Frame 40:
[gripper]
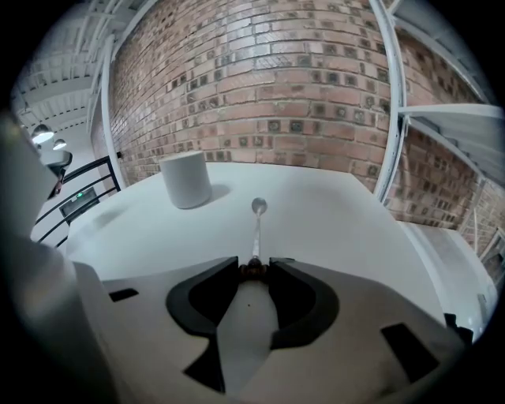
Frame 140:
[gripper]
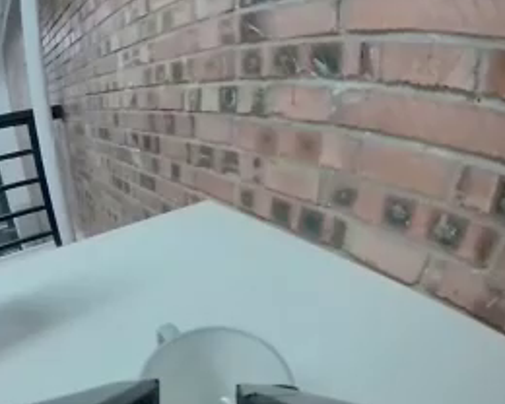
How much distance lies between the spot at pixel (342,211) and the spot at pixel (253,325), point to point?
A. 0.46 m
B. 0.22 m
B.
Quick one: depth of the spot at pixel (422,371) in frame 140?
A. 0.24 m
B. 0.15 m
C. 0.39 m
A.
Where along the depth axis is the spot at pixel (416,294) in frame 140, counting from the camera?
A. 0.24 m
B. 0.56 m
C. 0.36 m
C.
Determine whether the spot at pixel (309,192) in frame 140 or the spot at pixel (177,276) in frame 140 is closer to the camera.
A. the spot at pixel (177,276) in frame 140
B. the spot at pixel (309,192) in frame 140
A.
